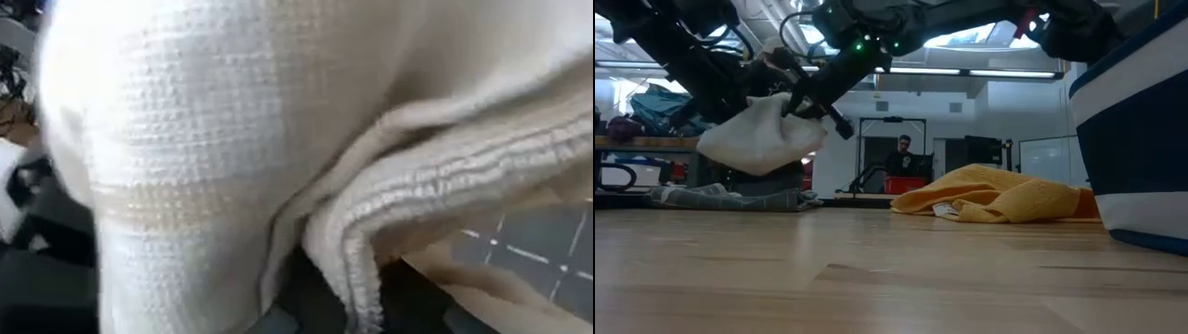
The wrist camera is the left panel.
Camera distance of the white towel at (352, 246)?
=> 7.7cm
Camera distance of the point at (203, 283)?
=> 8.5cm
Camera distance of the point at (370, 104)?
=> 8.1cm
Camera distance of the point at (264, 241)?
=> 8.5cm
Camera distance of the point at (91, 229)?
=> 15.8cm
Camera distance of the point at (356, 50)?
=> 7.5cm
